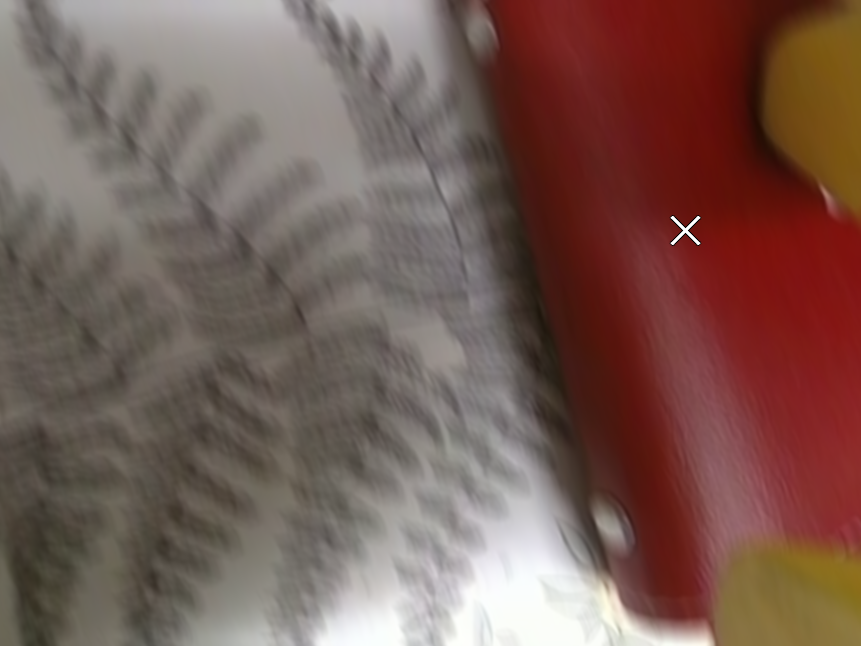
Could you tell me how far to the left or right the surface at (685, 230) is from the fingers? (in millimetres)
47 millimetres to the right or so.
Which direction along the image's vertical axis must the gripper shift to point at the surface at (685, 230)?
Needs to go up.
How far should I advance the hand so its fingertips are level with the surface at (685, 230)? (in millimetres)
41 millimetres ahead.
